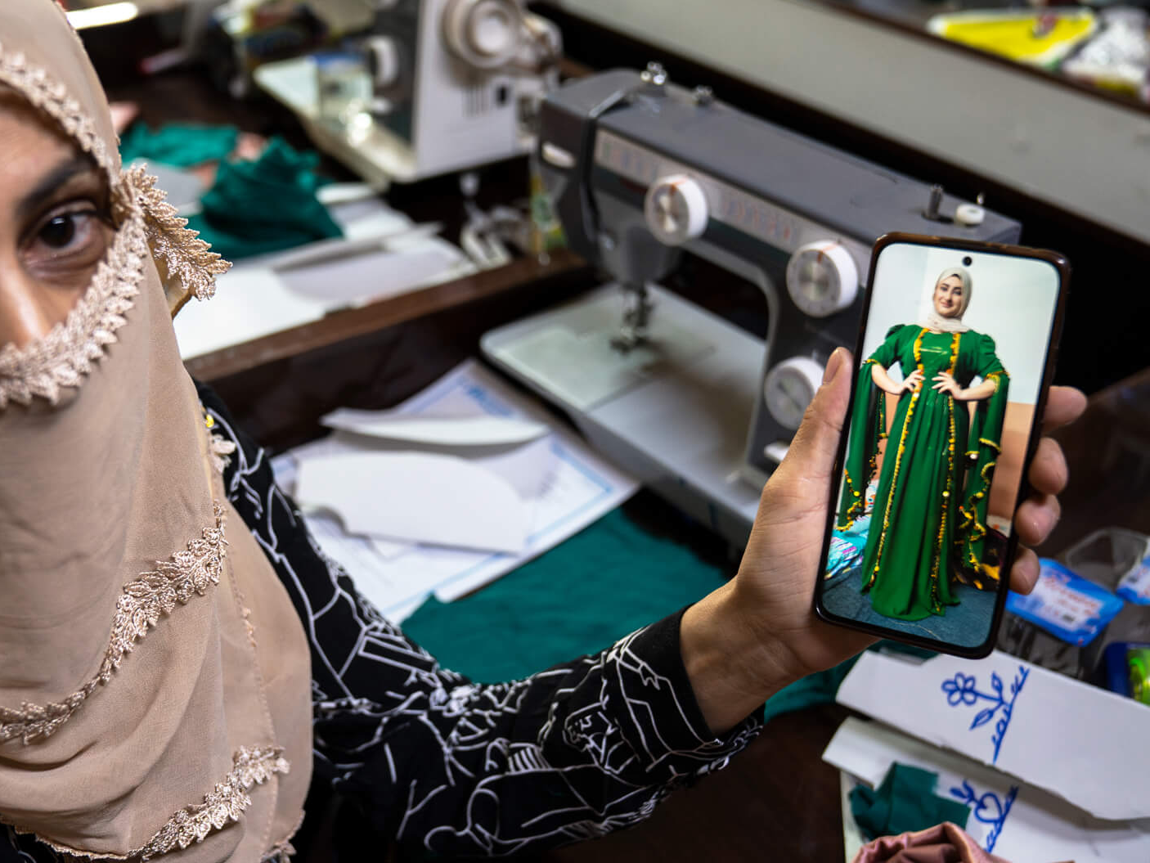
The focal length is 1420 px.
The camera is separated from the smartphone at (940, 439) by 57 centimetres.
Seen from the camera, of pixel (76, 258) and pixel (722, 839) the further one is pixel (722, 839).
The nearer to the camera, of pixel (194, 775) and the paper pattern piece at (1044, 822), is pixel (194, 775).
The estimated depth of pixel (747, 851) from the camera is 68 centimetres.
